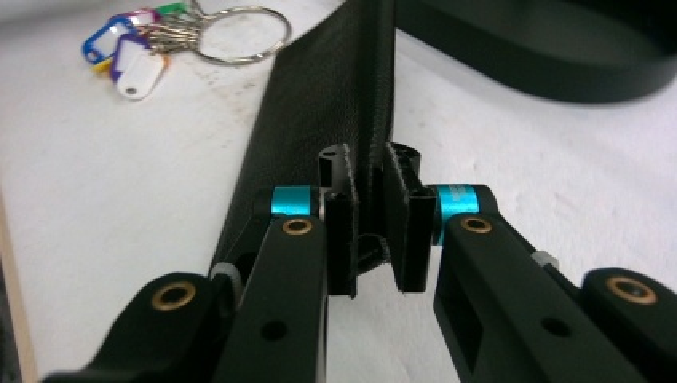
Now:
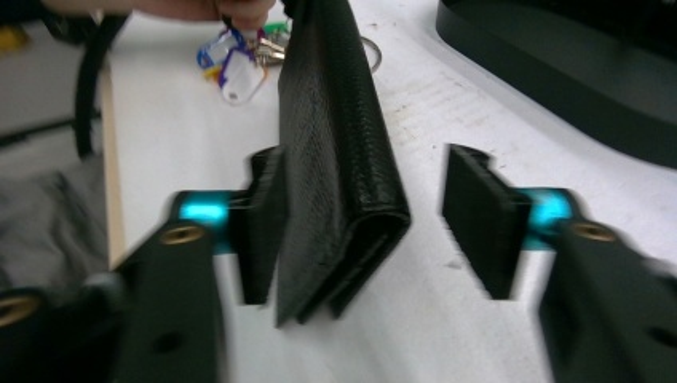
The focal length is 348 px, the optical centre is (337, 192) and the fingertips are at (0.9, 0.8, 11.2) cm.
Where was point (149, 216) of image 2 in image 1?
[47, 242]
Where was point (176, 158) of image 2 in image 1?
[71, 169]
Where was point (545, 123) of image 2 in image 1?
[458, 76]
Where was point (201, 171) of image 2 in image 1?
[101, 182]
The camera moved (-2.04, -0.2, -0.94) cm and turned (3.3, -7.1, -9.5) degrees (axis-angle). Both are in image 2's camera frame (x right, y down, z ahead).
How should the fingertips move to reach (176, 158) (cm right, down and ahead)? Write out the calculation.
Match in image 1: (71, 169)
Lens distortion: small
Without the rotation = (71, 169) rotated by (-3.3, 7.1, 9.5) degrees = (140, 154)
Parallax in x = 140 − 176 = -36 px
Pixels from centre = 140 − 337 = -197 px
Depth = (focal length × move right − pixels from centre × move ahead) ÷ parallax = (348 × (-2.04) − (-197) × (-0.94)) ÷ (-36) = (-709.92 − 185.18) ÷ (-36) = -895.1 ÷ (-36) = 24.9 cm
Right of the camera = (x − centre x) × depth ÷ focal length = (176 − 337) × 24.9 ÷ 348 = -11.5 cm
Down from the camera = (y − centre y) × depth ÷ focal length = (158 − 192) × 24.9 ÷ 348 = -2.4 cm
From the fingertips = (right, down, depth) − fingertips = (-11.5, -2.4, 24.9) − (0.9, 0.8, 11.2) = (-12.4, -3.2, 13.7) cm
Would closing now pinch that exact spot? no
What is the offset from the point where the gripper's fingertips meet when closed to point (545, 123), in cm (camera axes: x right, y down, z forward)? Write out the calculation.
Match in image 1: (458, 76)
Lens distortion: small
Without the rotation = (458, 76) rotated by (-3.3, 7.1, 9.5) degrees = (523, 118)
Parallax in x = 523 − 545 = -22 px
Pixels from centre = 523 − 337 = 186 px
Depth = (focal length × move right − pixels from centre × move ahead) ÷ parallax = (348 × (-2.04) − 186 × (-0.94)) ÷ (-22) = (-709.92 − (-174.84)) ÷ (-22) = -535.08 ÷ (-22) = 24.3 cm
Right of the camera ≈ 14.7 cm
Down from the camera ≈ -4.8 cm
From the fingertips = (right, down, depth) − fingertips = (14.7, -4.8, 24.3) − (0.9, 0.8, 11.2) = (13.8, -5.6, 13.1) cm
Would closing now pinch that exact spot? no
